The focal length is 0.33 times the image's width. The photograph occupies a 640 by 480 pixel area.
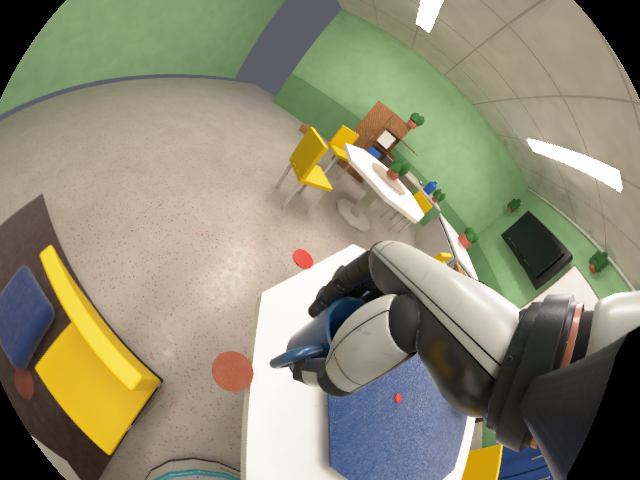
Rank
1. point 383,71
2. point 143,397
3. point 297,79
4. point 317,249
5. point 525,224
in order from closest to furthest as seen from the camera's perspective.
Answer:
point 143,397
point 317,249
point 525,224
point 383,71
point 297,79

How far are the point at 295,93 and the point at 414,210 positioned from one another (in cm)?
430.8

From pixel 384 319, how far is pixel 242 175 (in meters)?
2.307

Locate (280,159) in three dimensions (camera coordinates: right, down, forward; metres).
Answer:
(-0.563, -1.147, 2.817)

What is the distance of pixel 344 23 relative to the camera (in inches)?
121.86

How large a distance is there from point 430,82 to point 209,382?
19.405ft

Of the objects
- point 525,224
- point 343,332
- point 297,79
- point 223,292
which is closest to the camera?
point 343,332

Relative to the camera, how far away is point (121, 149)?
1.247m

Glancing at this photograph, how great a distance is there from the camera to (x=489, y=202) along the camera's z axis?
4.260 m

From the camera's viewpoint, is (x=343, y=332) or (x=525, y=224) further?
(x=525, y=224)

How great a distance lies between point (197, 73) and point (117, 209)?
15.569 feet

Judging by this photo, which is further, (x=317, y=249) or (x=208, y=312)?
(x=317, y=249)

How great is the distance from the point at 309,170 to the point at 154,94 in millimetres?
3034

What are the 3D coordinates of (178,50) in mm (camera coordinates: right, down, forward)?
(-2941, -3938, 2363)

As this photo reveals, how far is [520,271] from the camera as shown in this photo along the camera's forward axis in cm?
287.6

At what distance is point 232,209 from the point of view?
5.685ft

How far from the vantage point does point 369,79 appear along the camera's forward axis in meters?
3.801

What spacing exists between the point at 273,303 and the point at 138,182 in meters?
1.645

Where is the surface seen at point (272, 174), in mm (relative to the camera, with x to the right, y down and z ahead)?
(-582, -802, 2451)

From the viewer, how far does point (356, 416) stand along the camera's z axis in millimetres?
458

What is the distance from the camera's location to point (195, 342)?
3.102 ft

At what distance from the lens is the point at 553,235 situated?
7.229ft

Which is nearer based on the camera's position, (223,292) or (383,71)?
(223,292)
